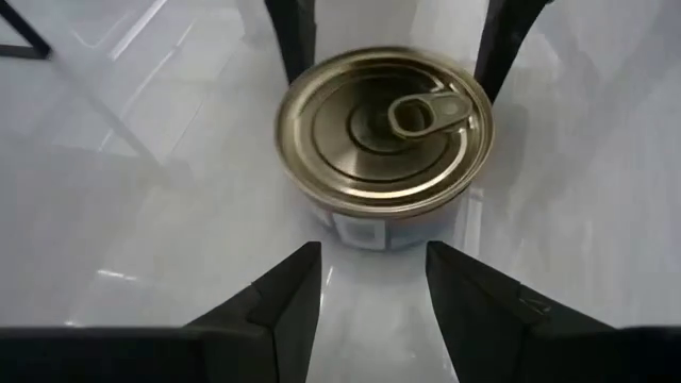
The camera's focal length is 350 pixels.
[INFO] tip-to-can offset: right 0.5 centimetres, up 3.5 centimetres and forward 3.5 centimetres
